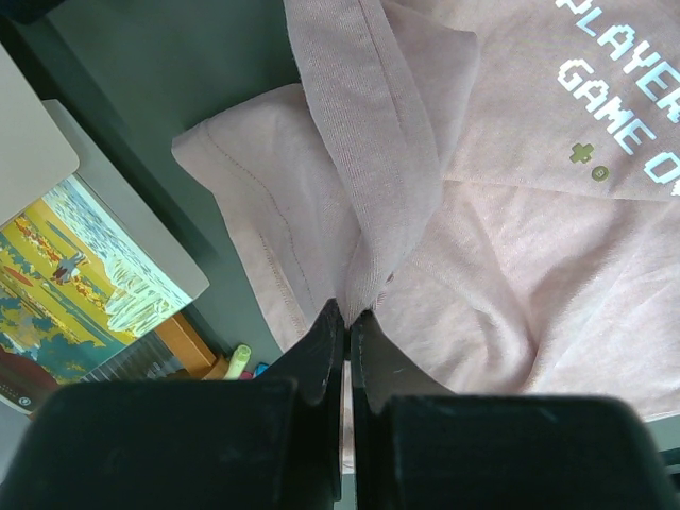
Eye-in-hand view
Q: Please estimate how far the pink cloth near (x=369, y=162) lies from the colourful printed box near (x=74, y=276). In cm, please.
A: Estimated: 19.9 cm.
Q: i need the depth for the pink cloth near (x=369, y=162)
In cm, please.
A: 12.6 cm or so.
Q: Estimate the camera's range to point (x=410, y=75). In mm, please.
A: 130 mm from the camera.
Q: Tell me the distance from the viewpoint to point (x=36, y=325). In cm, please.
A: I'd say 25.7 cm.
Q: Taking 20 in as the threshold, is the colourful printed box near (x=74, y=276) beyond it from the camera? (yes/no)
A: No.
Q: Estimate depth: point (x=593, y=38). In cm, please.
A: Maybe 18.8 cm.
